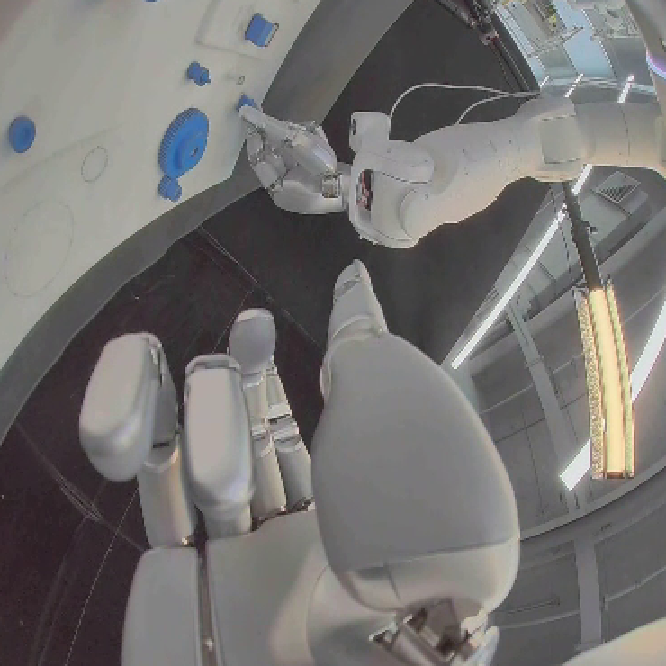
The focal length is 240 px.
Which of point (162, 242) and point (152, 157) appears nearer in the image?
point (152, 157)

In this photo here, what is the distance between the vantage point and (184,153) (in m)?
0.19

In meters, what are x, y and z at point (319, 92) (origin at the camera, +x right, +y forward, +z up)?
(-0.029, 0.446, 0.426)

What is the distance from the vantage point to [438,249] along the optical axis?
110.2 centimetres

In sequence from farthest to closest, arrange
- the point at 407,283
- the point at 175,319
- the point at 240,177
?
the point at 407,283 → the point at 175,319 → the point at 240,177

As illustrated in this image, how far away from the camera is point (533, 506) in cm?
170.2

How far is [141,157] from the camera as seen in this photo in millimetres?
159

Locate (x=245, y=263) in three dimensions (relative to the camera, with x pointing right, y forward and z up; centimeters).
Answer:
(-30.4, 81.4, 19.9)

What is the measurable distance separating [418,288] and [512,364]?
221.7 centimetres

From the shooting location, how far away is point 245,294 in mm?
809

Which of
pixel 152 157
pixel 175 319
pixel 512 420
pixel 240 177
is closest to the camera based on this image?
pixel 152 157

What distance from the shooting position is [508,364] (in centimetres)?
250.1

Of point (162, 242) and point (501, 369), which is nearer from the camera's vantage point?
point (162, 242)

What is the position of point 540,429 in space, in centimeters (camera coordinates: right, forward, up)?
(229.5, 199.8, -78.4)

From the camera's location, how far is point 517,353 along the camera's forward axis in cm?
244.6

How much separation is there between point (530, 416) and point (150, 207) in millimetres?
3217

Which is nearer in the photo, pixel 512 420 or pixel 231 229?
pixel 231 229

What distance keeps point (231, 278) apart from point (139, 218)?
588 mm

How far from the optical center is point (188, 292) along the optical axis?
2.168 feet

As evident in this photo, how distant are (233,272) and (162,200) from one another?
0.57 metres

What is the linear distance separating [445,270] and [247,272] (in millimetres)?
931

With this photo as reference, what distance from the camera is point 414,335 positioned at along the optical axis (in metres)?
1.25

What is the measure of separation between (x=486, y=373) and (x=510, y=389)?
1.279ft
